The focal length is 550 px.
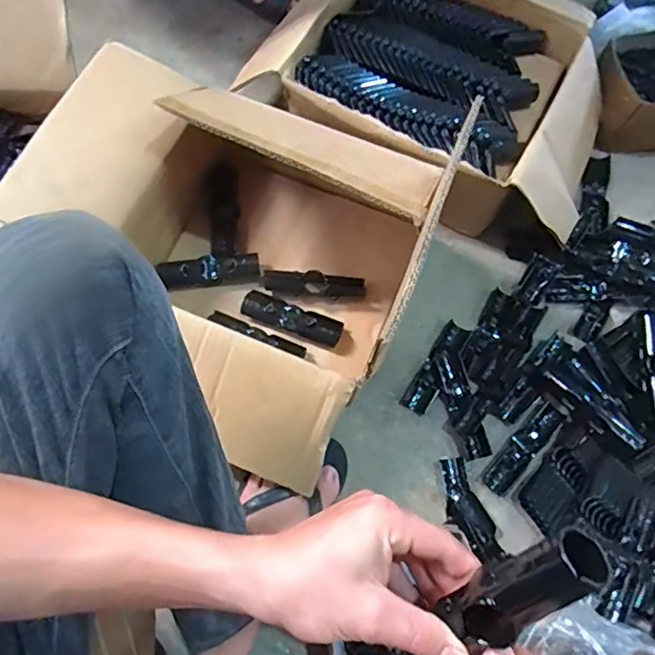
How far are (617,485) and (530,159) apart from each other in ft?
1.270

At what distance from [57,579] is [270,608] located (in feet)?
0.378

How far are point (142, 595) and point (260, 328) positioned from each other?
426mm

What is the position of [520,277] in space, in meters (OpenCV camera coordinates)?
(0.266, -0.069, 0.758)

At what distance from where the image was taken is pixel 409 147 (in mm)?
670

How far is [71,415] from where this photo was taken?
33.8 cm

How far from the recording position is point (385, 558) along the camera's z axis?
0.308 meters

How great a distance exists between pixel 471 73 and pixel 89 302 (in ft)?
2.014

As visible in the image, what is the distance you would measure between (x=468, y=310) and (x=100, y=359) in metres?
0.519

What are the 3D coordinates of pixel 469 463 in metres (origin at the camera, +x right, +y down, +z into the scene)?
(0.172, 0.166, 0.669)

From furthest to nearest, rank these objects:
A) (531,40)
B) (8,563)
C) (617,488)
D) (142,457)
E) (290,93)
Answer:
(531,40)
(290,93)
(617,488)
(142,457)
(8,563)

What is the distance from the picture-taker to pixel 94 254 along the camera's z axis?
0.338 meters

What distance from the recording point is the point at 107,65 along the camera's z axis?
624 mm

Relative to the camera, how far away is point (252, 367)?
1.869 ft

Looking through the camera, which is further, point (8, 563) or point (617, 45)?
point (617, 45)

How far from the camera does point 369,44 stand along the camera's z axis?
0.724m

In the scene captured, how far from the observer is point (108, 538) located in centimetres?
30.1

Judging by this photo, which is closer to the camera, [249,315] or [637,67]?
[249,315]

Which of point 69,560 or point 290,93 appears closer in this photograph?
point 69,560

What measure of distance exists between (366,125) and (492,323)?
0.300m

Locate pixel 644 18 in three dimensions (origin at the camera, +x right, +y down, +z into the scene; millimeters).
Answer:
(454, -443, 787)

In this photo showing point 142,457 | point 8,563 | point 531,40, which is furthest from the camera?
point 531,40

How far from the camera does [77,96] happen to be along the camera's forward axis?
621 mm
